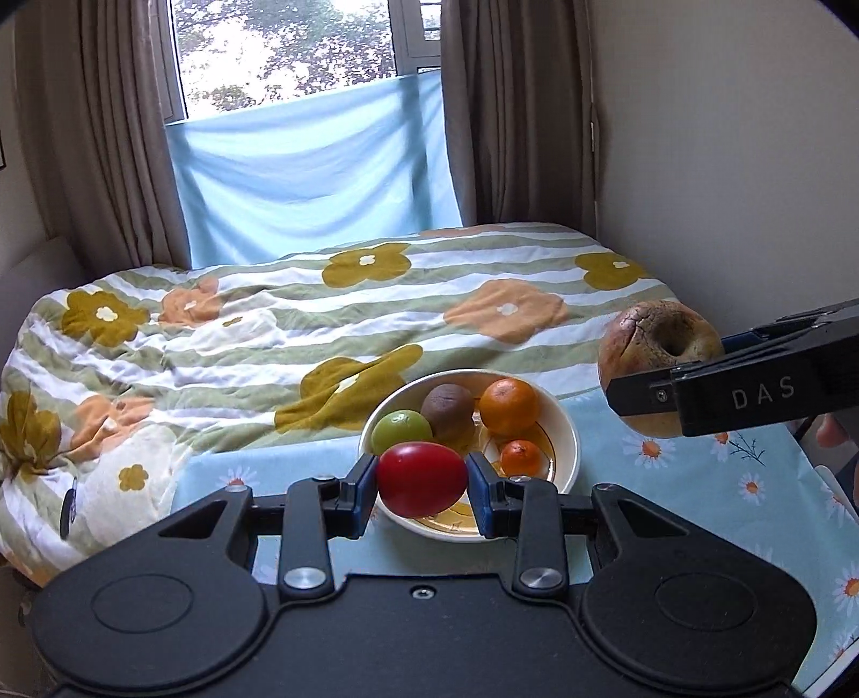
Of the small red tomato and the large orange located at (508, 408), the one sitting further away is the large orange.
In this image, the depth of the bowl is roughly 0.36 m.
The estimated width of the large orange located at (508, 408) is 0.06 m.
